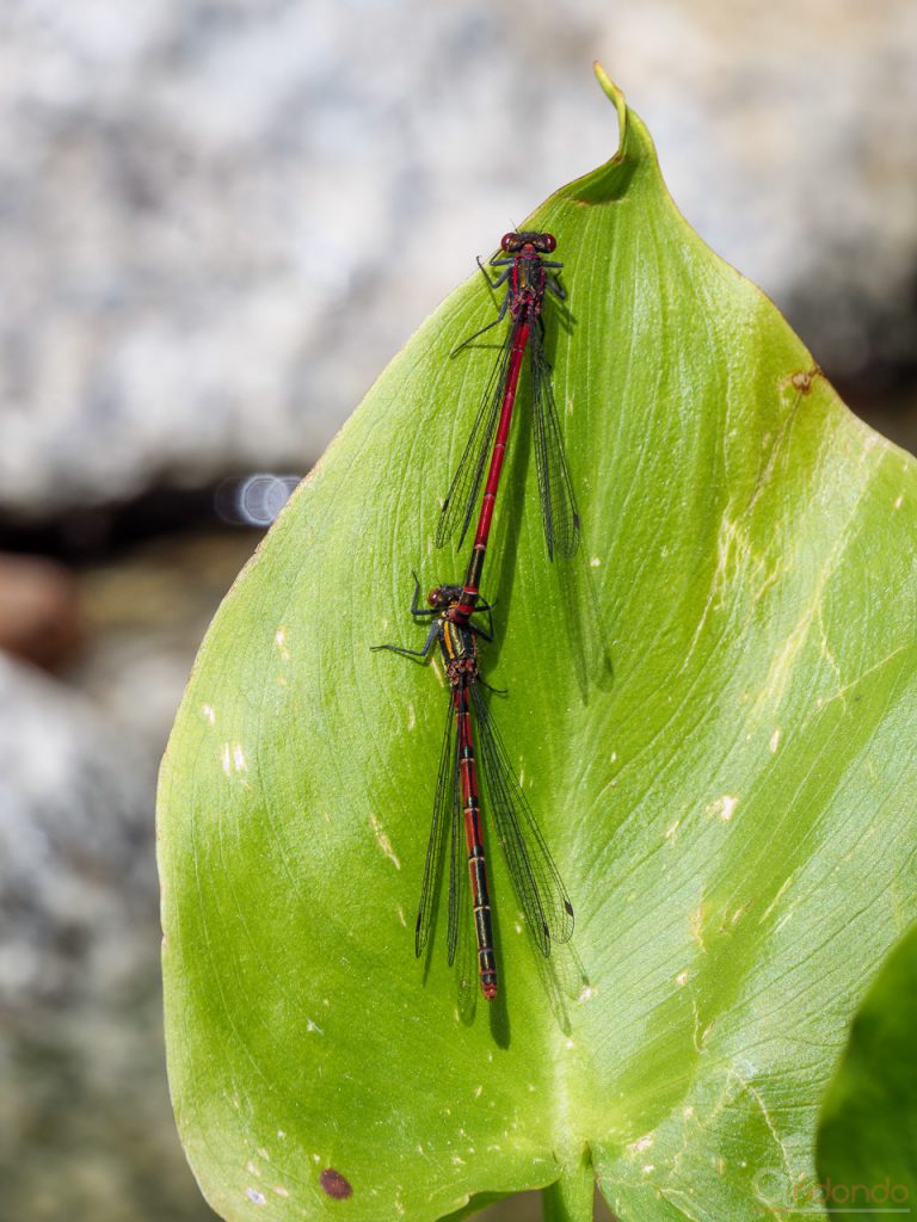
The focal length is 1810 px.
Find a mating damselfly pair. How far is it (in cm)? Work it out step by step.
Pixel: (461, 634)
Edge pixels: (486, 995), (522, 232)
Apparent size = √((522 − 486)² + (995 − 232)²) = 764 px
Actual size ≈ 6.5 cm
Distance from the camera = focal length × actual size / apparent size = 1810 × 6.5 / 764 = 15.4 cm
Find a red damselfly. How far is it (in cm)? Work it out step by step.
Pixel: (466, 804)
Edge pixels: (444, 588), (496, 995)
Apparent size = √((496 − 444)² + (995 − 588)²) = 410 px
Actual size ≈ 3.5 cm
Distance from the camera = focal length × actual size / apparent size = 1810 × 3.5 / 410 = 15.5 cm
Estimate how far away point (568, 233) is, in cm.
15.4
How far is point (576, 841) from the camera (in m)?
0.155
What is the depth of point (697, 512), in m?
0.155
